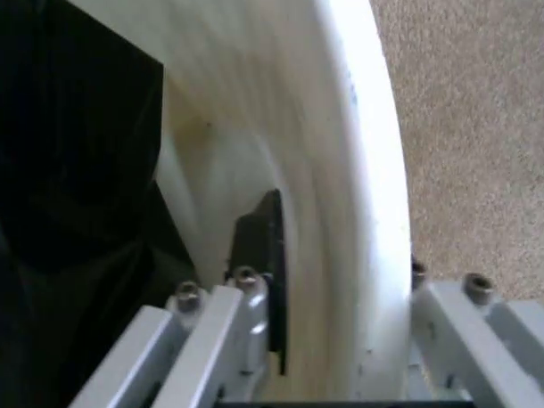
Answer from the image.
Q: How far into the scene is point (434, 247), counting from the camera?
[A] 45.9 inches
[B] 18.9 inches
[C] 12.1 inches
[D] 29.5 inches
A: C
Q: depth from camera for point (483, 141)
[A] 49.9 inches
[B] 12.0 inches
[C] 24.4 inches
[D] 5.8 inches
A: B
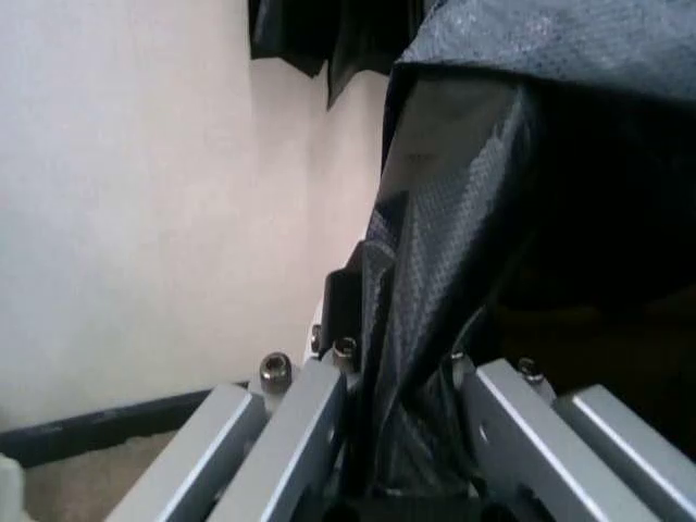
Q: How far into the scene is point (58, 309), counting from the camera?
[A] 37.8 inches
[B] 59.9 inches
[C] 23.8 inches
[D] 15.0 inches
A: D
Q: depth from camera for point (209, 259)
[A] 24.5 inches
[B] 16.2 inches
A: B
